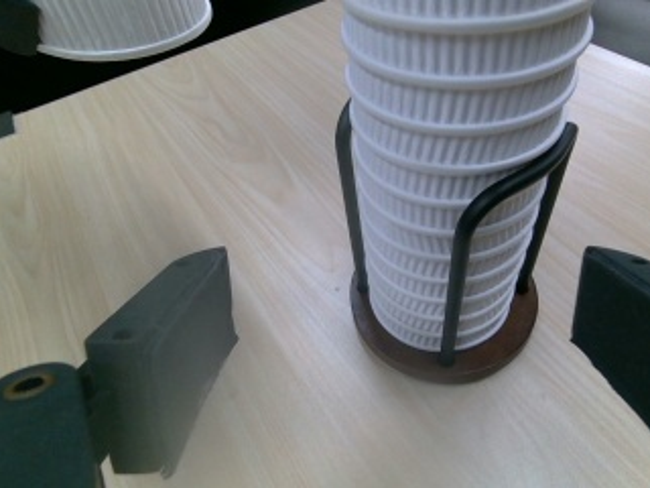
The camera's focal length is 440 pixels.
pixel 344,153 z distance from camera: 7.4 inches
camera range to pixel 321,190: 13.4 inches
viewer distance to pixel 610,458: 7.7 inches
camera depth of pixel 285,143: 15.1 inches
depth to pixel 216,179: 14.4 inches
